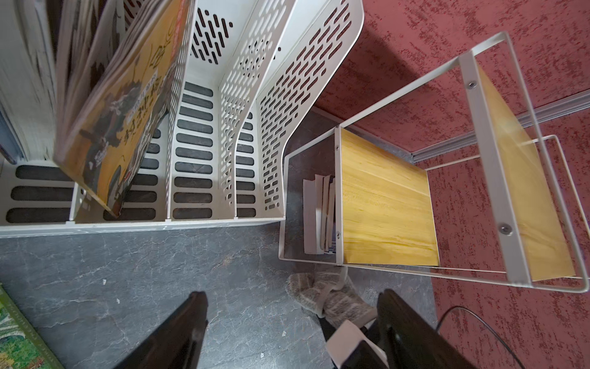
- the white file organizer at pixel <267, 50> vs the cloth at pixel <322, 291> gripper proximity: the cloth
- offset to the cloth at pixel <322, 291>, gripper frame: right 3.7 cm, down 13.7 cm and forward 10.8 cm
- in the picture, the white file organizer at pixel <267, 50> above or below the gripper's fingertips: above
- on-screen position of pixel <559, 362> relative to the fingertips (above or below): below
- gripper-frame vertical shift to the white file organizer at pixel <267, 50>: up 10.8 cm
